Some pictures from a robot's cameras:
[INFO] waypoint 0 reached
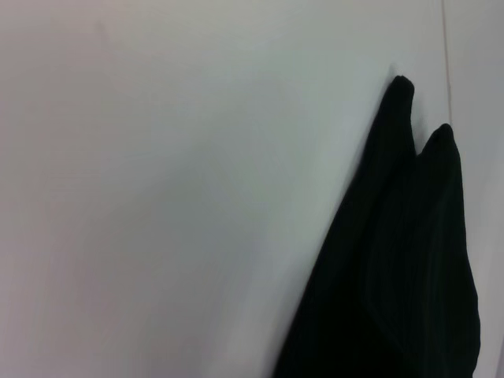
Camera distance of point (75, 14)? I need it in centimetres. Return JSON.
{"value_cm": 9.1}
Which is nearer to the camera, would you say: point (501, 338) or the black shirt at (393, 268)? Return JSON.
{"value": "black shirt at (393, 268)"}
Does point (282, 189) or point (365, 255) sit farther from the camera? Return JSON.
{"value": "point (365, 255)"}
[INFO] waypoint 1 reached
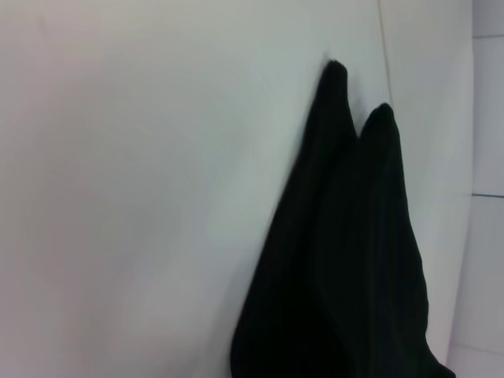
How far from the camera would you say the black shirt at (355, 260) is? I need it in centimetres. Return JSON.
{"value_cm": 25.6}
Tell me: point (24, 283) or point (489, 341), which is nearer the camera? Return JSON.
{"value": "point (24, 283)"}
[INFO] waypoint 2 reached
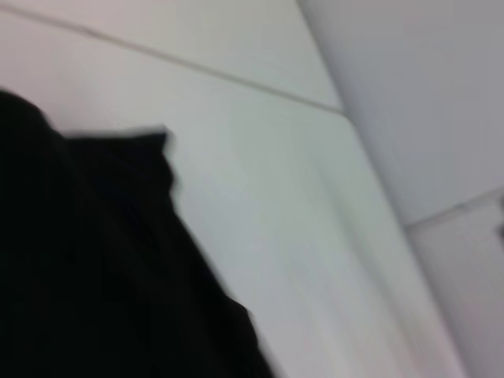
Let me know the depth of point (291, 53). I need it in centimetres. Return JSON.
{"value_cm": 63.3}
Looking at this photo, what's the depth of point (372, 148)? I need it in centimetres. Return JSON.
{"value_cm": 70.3}
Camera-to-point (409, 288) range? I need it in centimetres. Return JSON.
{"value_cm": 60.9}
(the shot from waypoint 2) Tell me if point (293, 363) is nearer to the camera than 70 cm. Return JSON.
{"value": true}
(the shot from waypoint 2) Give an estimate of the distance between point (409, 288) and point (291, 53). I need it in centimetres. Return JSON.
{"value_cm": 33.8}
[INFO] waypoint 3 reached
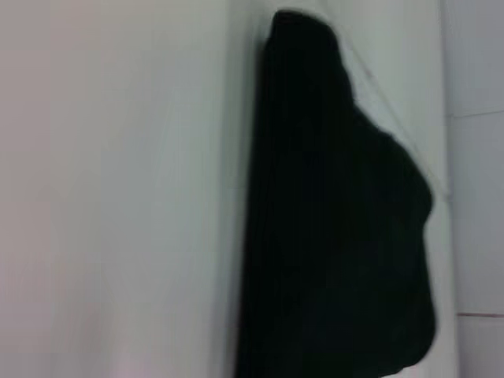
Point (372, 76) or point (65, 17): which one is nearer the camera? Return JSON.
{"value": "point (65, 17)"}
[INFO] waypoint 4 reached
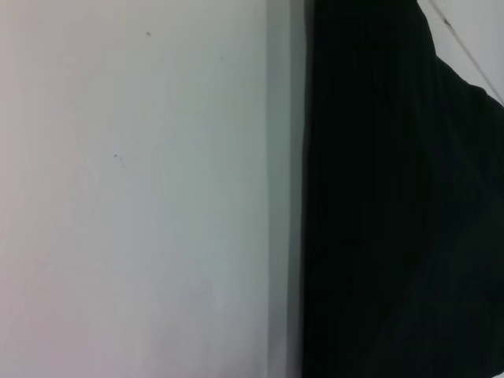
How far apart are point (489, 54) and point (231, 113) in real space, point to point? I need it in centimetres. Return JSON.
{"value_cm": 46.3}
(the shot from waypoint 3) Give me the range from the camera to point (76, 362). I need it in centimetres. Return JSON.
{"value_cm": 16.7}
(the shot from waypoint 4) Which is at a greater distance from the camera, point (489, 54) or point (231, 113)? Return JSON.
{"value": "point (489, 54)"}
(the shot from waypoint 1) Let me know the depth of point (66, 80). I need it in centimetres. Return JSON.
{"value_cm": 11.2}
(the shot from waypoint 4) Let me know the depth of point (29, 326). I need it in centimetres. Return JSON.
{"value_cm": 12.4}
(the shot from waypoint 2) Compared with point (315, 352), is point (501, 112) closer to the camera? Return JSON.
{"value": false}
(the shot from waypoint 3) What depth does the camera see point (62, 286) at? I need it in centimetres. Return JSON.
{"value_cm": 16.5}
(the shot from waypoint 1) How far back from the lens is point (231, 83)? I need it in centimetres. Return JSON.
{"value_cm": 17.5}
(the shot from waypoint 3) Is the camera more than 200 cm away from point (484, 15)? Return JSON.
{"value": false}
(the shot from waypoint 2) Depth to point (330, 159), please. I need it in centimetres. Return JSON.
{"value_cm": 58.3}
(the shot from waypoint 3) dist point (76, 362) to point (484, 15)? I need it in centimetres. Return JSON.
{"value_cm": 102.3}
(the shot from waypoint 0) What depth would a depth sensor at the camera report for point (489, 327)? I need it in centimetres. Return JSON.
{"value_cm": 70.5}
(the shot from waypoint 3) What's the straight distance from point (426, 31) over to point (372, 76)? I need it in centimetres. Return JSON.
{"value_cm": 39.5}
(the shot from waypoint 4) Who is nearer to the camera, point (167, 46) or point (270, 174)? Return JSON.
{"value": "point (167, 46)"}
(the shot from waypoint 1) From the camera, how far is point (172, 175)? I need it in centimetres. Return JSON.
{"value_cm": 14.8}
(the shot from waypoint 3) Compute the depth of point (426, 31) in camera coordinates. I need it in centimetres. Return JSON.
{"value_cm": 84.2}
